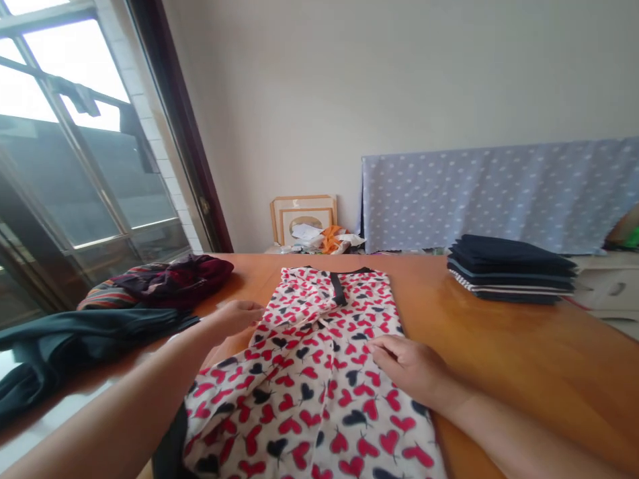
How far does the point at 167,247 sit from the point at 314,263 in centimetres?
170.2

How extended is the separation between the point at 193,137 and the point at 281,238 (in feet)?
3.190

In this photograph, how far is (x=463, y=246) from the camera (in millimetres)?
589

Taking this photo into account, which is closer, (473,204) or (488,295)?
(488,295)

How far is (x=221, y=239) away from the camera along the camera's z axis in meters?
1.495

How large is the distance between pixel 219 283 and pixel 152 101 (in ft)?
4.136

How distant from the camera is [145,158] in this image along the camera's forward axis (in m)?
2.031

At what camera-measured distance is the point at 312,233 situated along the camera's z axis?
4.869ft

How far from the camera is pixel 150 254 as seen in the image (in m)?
1.598

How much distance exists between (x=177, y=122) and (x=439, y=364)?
1.582m

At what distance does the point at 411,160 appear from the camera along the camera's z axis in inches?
46.94

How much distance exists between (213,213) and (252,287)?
996 millimetres

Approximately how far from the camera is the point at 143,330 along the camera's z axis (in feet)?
1.385

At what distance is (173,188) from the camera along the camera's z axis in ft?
4.373

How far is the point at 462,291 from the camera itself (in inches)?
22.98

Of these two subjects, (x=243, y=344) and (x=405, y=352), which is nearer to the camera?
(x=405, y=352)

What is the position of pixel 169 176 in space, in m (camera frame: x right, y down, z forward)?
(-0.932, -0.514, 1.282)

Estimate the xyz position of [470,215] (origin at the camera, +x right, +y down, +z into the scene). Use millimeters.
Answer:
(852, -177, 1304)

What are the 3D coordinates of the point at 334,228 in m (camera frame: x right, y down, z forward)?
(0.095, -0.099, 1.448)

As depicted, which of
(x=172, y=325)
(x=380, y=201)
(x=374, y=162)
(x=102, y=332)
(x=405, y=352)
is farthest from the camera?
(x=380, y=201)

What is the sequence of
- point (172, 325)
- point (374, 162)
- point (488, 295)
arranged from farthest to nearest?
point (374, 162) → point (488, 295) → point (172, 325)

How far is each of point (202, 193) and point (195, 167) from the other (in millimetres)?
190

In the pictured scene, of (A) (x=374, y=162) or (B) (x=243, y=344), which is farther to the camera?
(A) (x=374, y=162)
